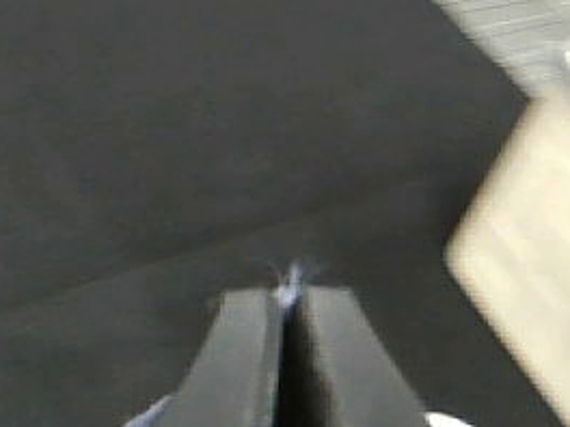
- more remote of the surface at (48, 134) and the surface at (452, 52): the surface at (452, 52)
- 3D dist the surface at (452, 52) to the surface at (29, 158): 487 millimetres
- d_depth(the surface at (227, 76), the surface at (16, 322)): 239 millimetres
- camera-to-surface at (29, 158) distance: 749 millimetres
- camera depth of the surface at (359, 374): 98 millimetres
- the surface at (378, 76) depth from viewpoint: 987 millimetres
